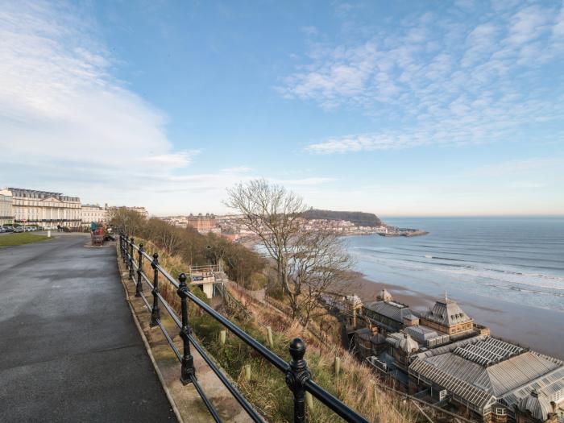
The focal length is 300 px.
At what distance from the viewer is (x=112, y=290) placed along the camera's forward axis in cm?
666

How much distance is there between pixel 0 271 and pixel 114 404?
9.04 meters

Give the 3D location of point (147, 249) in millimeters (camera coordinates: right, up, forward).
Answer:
(-5870, -1657, 13078)

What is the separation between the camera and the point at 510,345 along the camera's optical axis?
19.2 m

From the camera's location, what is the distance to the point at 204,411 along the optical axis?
2486mm

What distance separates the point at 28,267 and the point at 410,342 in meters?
22.0

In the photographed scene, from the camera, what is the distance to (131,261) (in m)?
7.29

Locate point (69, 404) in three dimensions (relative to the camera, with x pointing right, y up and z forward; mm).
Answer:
(-1855, -1689, 2611)

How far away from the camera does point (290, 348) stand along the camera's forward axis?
1227 mm

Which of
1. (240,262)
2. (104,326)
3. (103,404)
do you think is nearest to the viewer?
(103,404)

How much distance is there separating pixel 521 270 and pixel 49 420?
6195cm

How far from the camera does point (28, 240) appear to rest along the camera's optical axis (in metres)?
19.6

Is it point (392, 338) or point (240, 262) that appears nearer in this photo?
point (392, 338)

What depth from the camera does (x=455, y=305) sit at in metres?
24.7

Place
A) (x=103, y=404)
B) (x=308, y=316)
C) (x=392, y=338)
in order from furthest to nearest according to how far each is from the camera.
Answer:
(x=392, y=338)
(x=308, y=316)
(x=103, y=404)

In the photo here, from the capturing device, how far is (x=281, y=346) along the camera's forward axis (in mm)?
5332

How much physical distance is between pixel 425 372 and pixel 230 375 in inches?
734

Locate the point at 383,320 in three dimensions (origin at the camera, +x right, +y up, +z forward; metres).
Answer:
(9.87, -10.62, 29.17)

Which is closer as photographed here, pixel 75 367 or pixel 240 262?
pixel 75 367

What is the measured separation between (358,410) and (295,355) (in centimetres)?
365

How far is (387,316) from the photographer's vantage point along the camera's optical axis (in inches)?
1128

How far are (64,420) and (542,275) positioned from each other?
5747cm

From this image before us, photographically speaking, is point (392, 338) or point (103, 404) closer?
point (103, 404)
